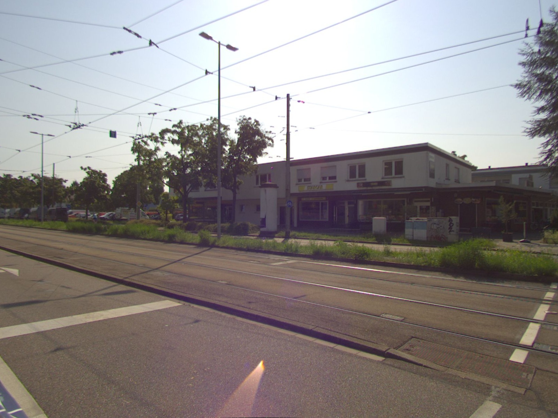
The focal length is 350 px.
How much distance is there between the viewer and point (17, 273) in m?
9.19

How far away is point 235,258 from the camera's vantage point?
12.8 meters

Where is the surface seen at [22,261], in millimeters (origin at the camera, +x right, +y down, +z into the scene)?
(-9255, 1847, 12124)

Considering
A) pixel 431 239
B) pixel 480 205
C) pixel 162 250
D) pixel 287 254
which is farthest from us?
pixel 480 205

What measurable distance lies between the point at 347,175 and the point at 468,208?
985 centimetres

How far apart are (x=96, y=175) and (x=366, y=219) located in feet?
145

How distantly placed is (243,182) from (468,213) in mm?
22672

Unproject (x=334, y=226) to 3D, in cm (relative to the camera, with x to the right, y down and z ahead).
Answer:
(464, 140, 2965)

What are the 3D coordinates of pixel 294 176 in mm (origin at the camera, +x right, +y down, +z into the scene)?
(1558, -3168, 35292)

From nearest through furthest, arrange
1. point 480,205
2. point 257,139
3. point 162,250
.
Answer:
1. point 162,250
2. point 480,205
3. point 257,139

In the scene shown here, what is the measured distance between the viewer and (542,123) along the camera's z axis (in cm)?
2653

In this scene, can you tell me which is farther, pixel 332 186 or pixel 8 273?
pixel 332 186

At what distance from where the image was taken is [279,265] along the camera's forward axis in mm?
10987

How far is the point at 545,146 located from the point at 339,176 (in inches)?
687

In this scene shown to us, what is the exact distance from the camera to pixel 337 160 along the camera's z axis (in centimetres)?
3207

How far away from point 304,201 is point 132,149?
18831 millimetres

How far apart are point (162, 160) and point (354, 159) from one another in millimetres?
19871

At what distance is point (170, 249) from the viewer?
16346 millimetres

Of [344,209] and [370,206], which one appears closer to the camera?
[370,206]

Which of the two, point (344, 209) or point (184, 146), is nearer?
point (184, 146)

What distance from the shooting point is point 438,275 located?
9584 mm

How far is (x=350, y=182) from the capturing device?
102 ft

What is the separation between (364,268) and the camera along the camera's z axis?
36.0ft
